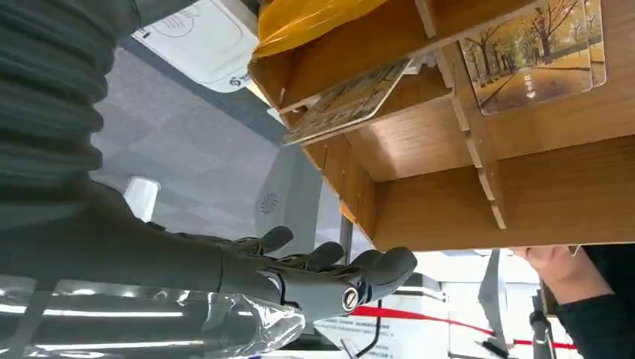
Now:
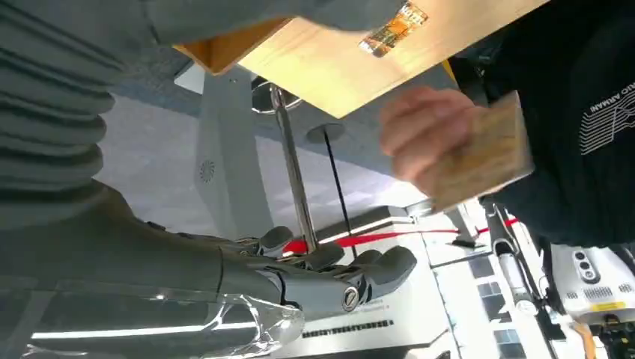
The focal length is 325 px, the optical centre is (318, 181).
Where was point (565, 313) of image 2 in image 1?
out of view
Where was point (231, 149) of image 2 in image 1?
[297, 192]
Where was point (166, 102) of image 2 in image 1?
[252, 124]
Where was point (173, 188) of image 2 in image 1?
[228, 194]
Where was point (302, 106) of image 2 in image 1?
[373, 162]
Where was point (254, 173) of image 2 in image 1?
[311, 219]
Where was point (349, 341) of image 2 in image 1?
out of view
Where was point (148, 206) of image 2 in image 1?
[201, 202]
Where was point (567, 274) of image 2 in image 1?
out of view
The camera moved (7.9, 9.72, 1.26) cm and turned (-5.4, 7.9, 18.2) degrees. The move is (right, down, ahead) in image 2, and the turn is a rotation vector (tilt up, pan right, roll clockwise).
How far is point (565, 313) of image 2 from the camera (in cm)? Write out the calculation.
Match in image 1: out of view, so can't triangulate
Estimated depth: about 137.9 cm
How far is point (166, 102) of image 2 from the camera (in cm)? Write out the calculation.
Match in image 1: (252, 124)
Lens distortion: small
Without the rotation = (252, 124) rotated by (5.4, -7.9, -18.2) degrees = (182, 122)
Shift in y = 122 - 102 = 20 px
Pixels from centre = 122 - 181 = -59 px
Depth = (focal length * move down - pixels from centre * move ahead) / shift = (325 * 9.72 - (-59) * 1.26) / 20 = (3159 - (-74.34)) / 20 = 3233.34 / 20 = 161.7 cm
